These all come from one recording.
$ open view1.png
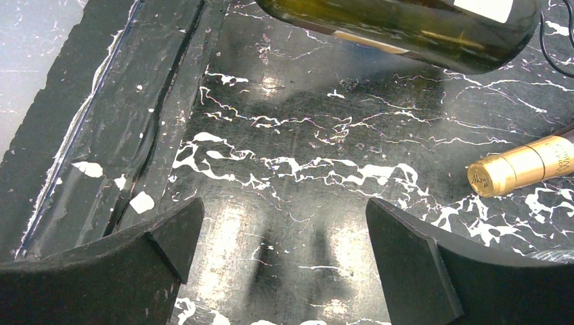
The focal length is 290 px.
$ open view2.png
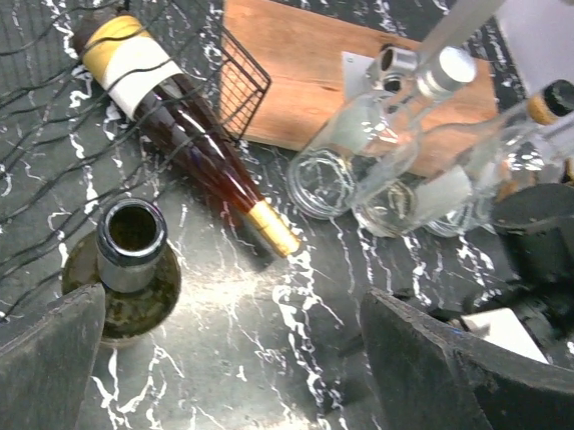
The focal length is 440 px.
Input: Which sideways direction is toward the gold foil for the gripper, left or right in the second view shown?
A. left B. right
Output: A
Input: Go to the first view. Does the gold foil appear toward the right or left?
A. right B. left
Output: A
